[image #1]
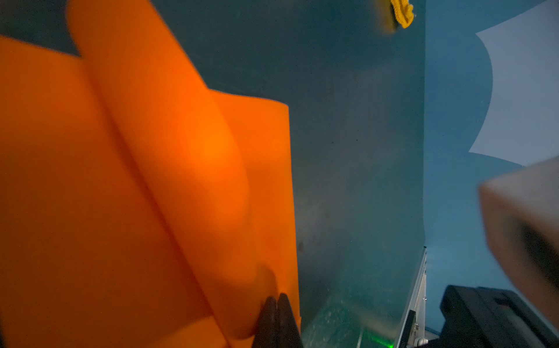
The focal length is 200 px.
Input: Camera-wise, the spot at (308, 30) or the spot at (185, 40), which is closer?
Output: the spot at (185, 40)
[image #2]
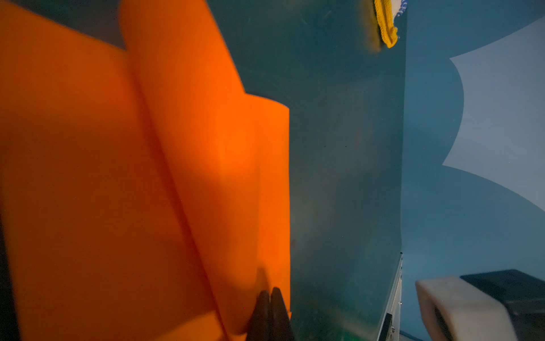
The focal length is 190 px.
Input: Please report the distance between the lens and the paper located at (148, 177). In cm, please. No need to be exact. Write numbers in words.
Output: six centimetres
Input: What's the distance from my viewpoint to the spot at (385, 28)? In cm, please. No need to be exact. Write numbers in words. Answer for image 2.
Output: twenty-three centimetres
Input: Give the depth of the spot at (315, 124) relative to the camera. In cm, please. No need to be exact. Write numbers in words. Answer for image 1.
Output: twelve centimetres
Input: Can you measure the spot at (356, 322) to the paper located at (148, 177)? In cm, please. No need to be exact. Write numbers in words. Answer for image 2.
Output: twenty-seven centimetres
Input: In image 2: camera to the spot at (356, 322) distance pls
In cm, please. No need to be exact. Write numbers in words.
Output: twenty-two centimetres
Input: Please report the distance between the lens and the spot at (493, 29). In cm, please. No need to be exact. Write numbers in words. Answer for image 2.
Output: thirty-five centimetres
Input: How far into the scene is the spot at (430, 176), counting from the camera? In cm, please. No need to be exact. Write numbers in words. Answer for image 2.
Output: forty-five centimetres
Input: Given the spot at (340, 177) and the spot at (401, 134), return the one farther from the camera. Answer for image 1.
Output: the spot at (401, 134)
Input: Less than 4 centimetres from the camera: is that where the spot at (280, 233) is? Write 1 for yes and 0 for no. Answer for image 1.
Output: 0
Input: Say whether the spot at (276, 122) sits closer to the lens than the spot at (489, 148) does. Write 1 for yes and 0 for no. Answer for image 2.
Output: 1
